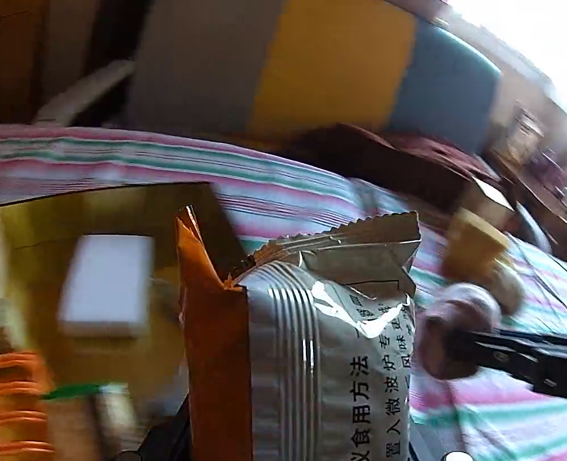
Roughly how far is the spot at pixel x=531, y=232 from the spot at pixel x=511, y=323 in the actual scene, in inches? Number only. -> 21.9
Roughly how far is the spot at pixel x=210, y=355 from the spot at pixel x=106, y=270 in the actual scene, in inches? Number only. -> 8.1
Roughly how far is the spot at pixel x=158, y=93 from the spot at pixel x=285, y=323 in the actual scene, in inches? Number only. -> 39.4
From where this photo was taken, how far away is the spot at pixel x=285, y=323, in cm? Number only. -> 7.5
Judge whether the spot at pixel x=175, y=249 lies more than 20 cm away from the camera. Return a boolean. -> true
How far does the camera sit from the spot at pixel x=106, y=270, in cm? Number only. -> 24.3
